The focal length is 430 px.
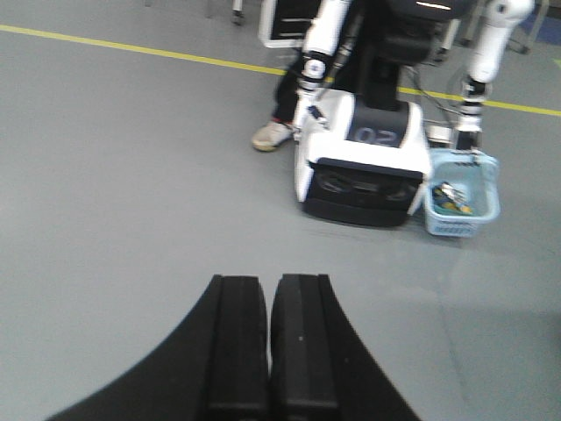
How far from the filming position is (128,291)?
4.268 feet

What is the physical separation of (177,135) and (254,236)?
24.96 inches

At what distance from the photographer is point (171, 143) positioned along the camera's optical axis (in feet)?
6.01

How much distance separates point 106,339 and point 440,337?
97.3 centimetres

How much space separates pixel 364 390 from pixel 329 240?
58.47 inches

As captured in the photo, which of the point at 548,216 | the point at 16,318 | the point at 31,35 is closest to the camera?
the point at 16,318

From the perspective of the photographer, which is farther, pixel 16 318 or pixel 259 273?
pixel 259 273

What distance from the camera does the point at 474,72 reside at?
134.9 centimetres

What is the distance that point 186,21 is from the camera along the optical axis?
106.03 inches

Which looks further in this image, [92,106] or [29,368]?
[92,106]

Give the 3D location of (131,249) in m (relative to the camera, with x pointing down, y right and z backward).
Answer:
(0.194, -0.441, -1.414)

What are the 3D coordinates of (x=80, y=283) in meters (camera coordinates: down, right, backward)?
(0.279, -0.558, -1.301)

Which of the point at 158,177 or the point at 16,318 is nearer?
the point at 16,318

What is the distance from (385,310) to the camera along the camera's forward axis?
1.37 m

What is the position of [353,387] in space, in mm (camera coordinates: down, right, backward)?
(37, 16, -82)

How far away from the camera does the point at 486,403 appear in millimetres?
1193

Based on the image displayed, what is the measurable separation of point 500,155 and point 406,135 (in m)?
0.89

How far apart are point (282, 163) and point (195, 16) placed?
1.46 m

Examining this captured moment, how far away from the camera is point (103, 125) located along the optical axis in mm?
1856

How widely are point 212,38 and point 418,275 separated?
1.82 metres

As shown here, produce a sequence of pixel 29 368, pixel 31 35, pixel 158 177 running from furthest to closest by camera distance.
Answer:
pixel 31 35 → pixel 158 177 → pixel 29 368

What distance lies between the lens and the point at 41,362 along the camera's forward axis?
3.685 ft

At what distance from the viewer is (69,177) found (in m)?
1.61
